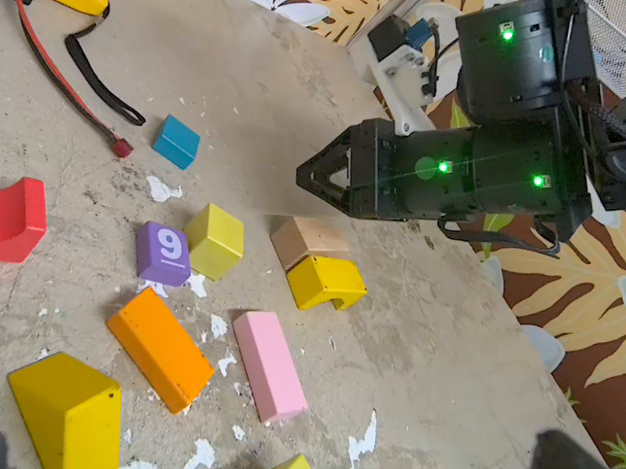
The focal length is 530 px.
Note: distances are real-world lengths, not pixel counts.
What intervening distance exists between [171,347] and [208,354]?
0.04 metres

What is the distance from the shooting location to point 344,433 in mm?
378

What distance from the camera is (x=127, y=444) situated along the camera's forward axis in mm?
258

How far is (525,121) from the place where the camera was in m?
0.33

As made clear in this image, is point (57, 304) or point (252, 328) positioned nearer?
point (57, 304)

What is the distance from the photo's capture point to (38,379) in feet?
0.75

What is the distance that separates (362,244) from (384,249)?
0.139ft

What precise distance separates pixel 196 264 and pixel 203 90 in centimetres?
20.0

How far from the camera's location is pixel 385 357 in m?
0.47

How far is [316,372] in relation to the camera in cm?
38.9

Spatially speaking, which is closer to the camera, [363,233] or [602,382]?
[363,233]

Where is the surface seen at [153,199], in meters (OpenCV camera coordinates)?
(-0.110, -0.024, 0.355)

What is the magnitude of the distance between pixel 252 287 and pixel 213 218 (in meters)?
0.07

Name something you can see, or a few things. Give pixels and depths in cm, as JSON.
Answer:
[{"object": "yellow arch", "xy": [327, 283], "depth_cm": 40.3}, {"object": "yellow wedge", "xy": [68, 419], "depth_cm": 21.3}, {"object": "pink bar", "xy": [270, 367], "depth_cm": 33.5}, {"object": "orange bar", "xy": [160, 346], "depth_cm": 28.0}, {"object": "tan block", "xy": [309, 239], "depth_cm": 41.5}]

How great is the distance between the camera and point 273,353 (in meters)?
0.34

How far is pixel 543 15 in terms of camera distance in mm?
298

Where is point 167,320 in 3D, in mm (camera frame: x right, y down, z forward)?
(-81, 42, 291)

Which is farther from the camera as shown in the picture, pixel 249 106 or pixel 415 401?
pixel 249 106
